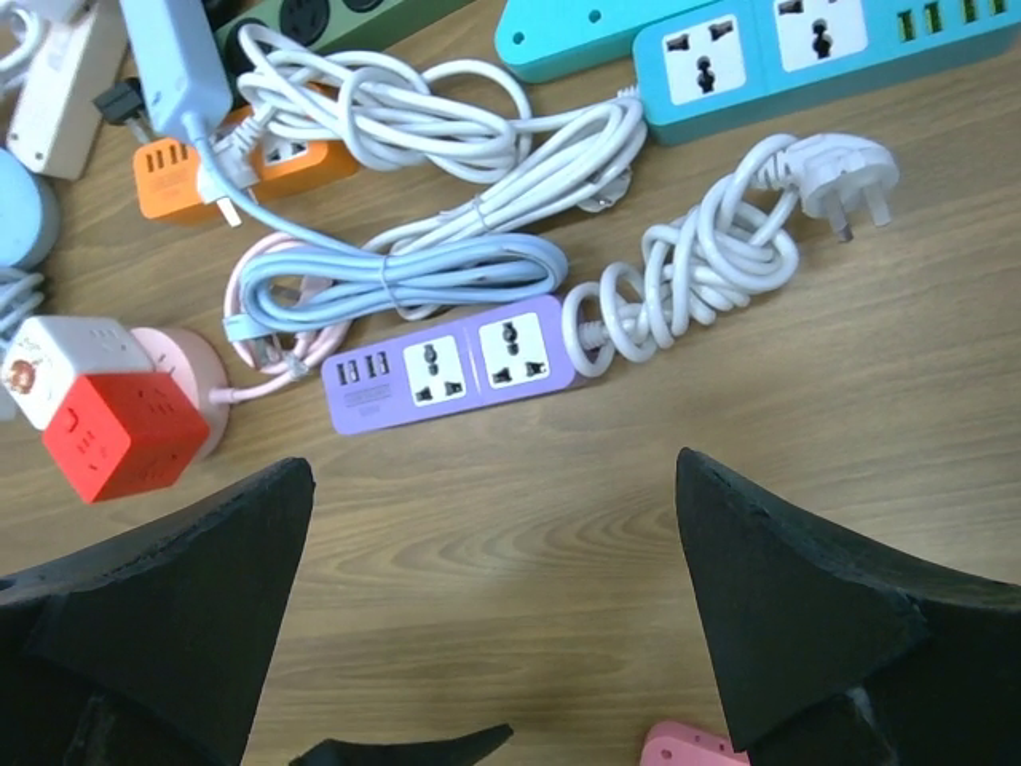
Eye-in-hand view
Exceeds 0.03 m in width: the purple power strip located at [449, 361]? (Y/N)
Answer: Y
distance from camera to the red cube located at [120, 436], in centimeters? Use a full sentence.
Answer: Looking through the camera, the red cube located at [120, 436] is about 36.4 cm away.
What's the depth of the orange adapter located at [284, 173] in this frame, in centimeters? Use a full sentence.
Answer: The camera is separated from the orange adapter located at [284, 173] by 38.2 cm.
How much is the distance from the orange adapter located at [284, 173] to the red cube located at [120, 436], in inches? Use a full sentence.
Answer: Going straight from the orange adapter located at [284, 173] to the red cube located at [120, 436] covers 7.2 in.
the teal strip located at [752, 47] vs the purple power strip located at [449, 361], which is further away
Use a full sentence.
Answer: Between the teal strip located at [752, 47] and the purple power strip located at [449, 361], the greater distance from the camera belongs to the purple power strip.
